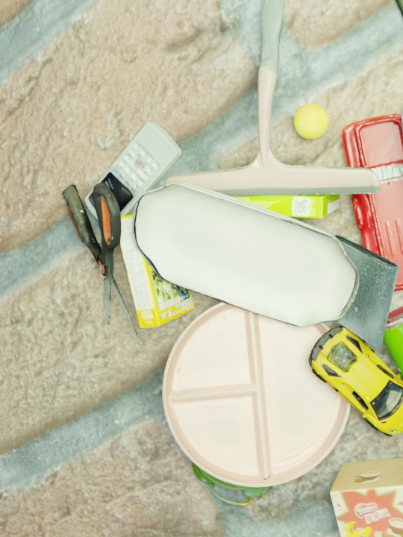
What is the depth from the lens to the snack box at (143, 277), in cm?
85.9
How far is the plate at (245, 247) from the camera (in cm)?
78.1
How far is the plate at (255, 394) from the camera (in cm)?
83.6
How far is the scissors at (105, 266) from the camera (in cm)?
86.3
